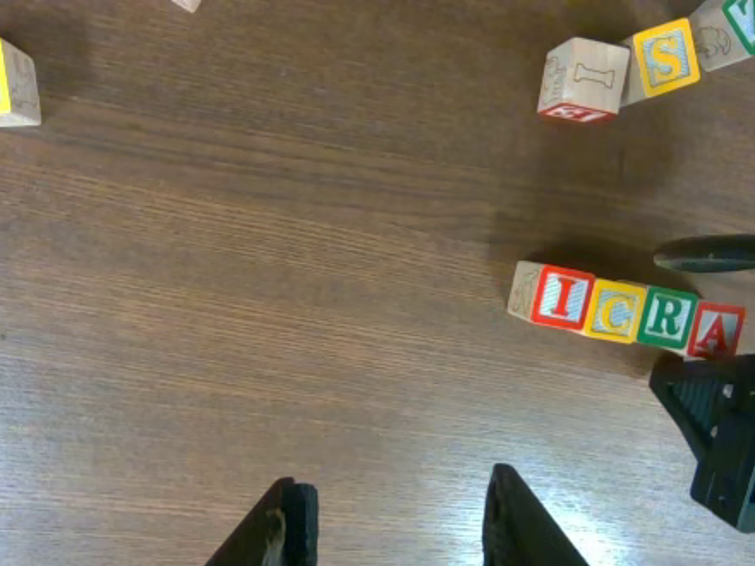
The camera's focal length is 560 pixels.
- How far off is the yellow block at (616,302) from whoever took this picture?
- Around 11 inches.
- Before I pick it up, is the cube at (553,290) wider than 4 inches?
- nope
